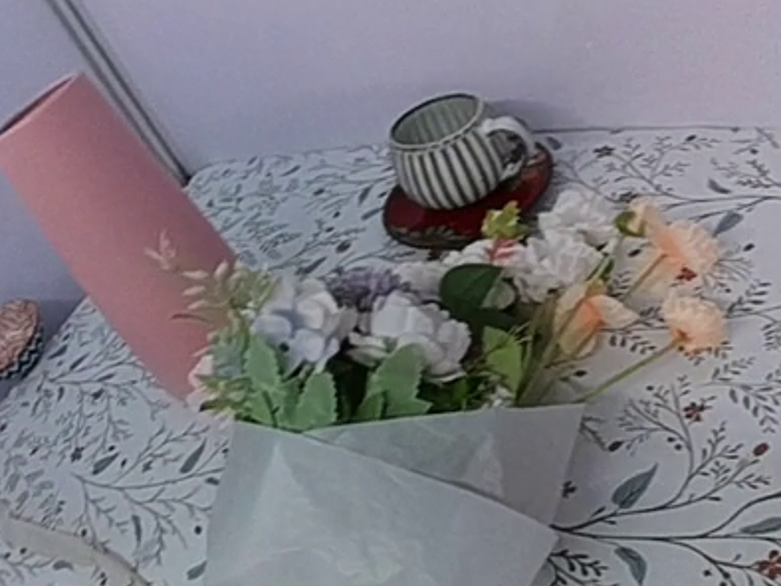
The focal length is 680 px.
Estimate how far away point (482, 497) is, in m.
0.289
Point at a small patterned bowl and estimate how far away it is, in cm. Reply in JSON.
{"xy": [4, 345], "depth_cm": 73.4}
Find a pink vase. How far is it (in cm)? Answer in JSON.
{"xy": [98, 191], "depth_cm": 41.9}
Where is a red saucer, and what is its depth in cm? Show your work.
Position in the image: (419, 226)
Edge pixels: (387, 228), (547, 184)
Size in the image = √((547 - 387)² + (228 - 184)²) = 166 px
Physical size ≈ 14.6 cm
Distance from the camera = focal length · physical size / size in the image = 680 · 14.6 / 166 = 59.8 cm
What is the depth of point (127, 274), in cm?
45.5
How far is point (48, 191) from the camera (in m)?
0.408
